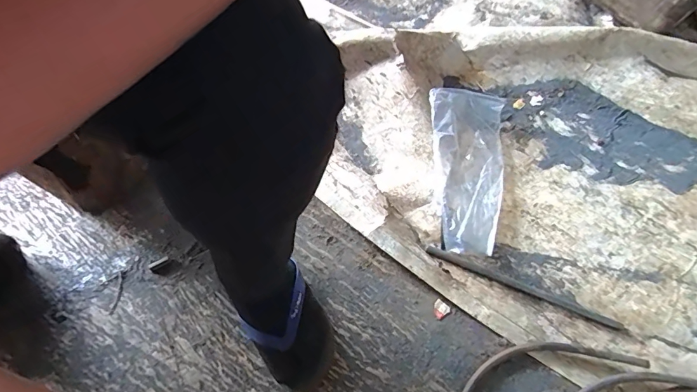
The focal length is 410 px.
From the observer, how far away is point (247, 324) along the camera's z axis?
548mm

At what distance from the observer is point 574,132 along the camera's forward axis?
73.8cm

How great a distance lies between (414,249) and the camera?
0.641 metres

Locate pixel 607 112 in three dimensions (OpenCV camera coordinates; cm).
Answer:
(47.8, -15.4, 74.8)

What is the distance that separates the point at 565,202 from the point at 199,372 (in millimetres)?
625

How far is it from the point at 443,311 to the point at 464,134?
1.045 feet

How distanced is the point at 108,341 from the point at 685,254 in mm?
882

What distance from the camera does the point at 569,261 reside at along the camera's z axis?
640 millimetres

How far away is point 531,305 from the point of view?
610 mm

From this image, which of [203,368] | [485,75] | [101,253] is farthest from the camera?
[485,75]

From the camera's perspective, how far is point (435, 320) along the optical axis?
0.602 m

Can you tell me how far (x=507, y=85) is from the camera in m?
0.787

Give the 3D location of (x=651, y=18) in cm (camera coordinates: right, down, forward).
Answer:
(55.5, -32.6, 74.3)

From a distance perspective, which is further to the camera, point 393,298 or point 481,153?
point 481,153

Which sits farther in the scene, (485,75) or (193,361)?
(485,75)

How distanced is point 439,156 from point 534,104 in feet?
0.794

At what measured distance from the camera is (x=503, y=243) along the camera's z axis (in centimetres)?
66.1

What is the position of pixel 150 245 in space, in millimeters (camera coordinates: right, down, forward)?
(-314, 78, 643)

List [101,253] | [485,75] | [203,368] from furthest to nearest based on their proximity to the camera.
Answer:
[485,75] → [101,253] → [203,368]

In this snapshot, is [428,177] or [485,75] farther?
[485,75]

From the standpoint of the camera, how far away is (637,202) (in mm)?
676

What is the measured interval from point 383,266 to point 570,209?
0.325 meters

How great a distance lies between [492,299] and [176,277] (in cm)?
48.2
